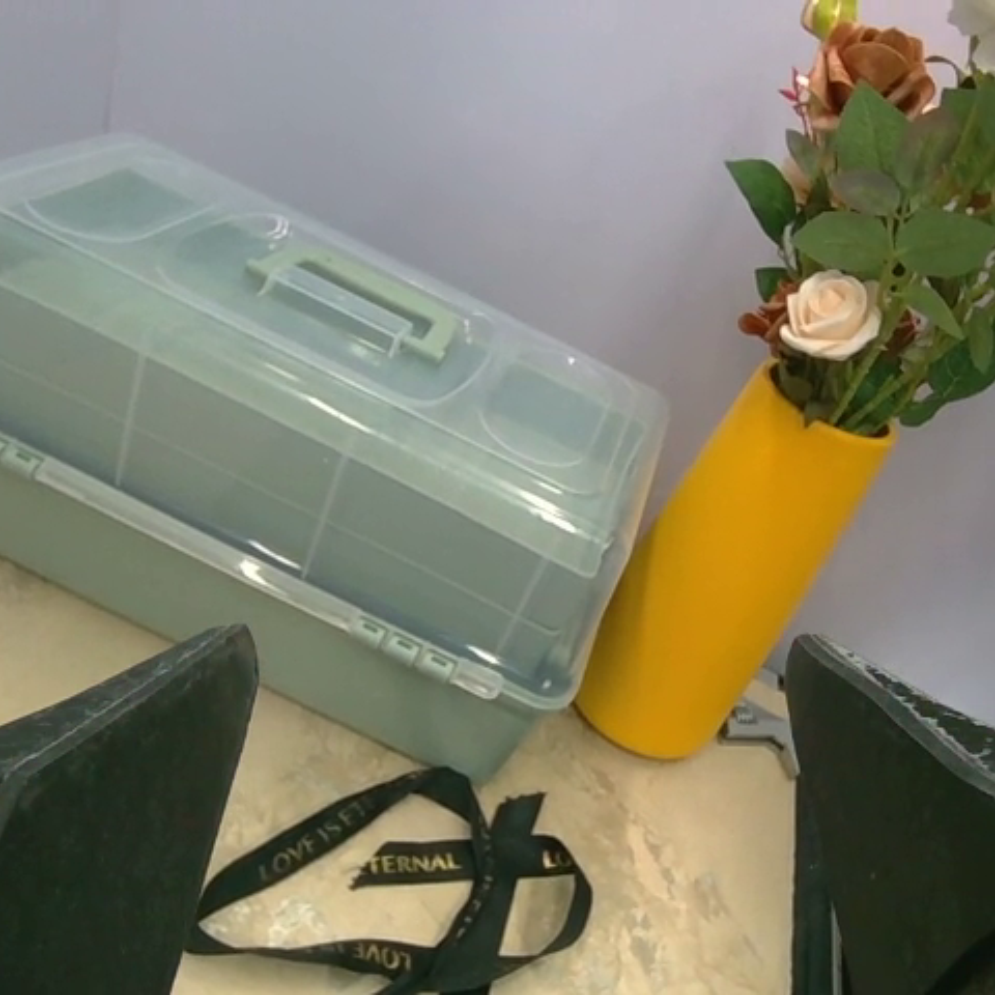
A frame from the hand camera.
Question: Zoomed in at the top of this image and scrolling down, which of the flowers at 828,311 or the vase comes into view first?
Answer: The flowers.

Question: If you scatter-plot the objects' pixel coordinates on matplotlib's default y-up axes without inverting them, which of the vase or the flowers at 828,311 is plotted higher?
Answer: The vase.

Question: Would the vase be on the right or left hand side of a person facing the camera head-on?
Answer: Left.

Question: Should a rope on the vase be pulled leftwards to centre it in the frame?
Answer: Yes.

